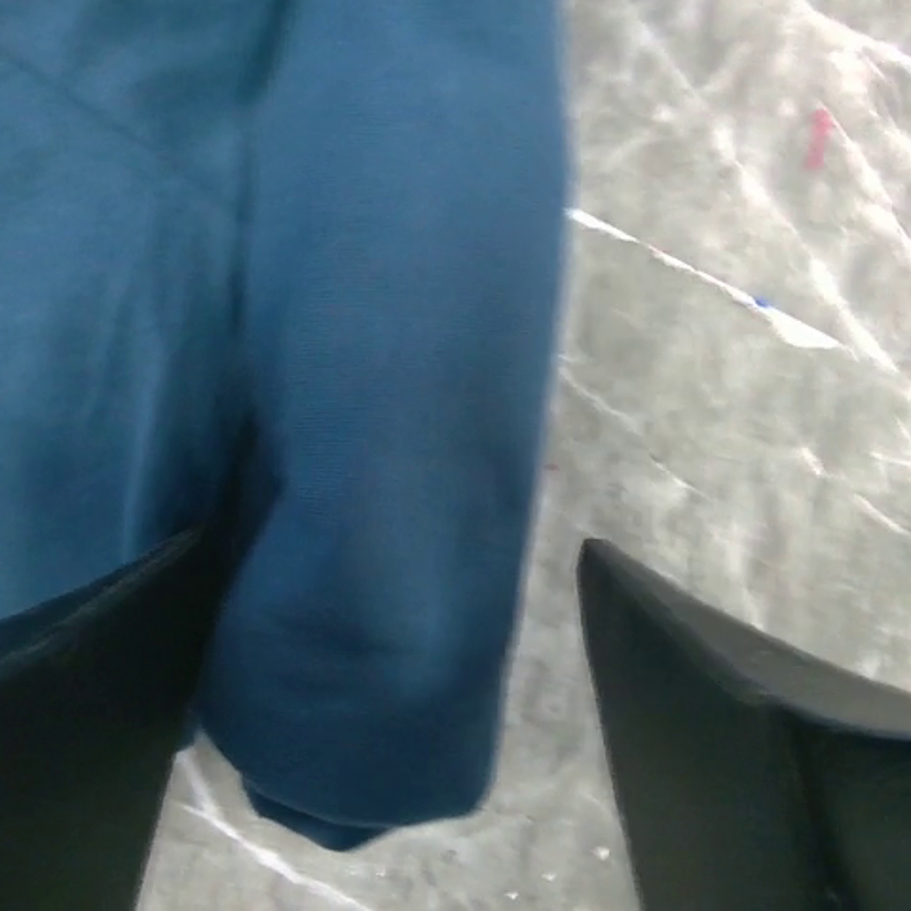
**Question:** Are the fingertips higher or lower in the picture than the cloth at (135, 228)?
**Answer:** Lower

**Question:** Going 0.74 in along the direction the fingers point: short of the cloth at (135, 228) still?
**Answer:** Yes

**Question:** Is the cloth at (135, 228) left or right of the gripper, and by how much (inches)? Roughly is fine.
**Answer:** 2 in to the left

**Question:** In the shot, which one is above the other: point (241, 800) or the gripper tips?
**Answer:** The gripper tips

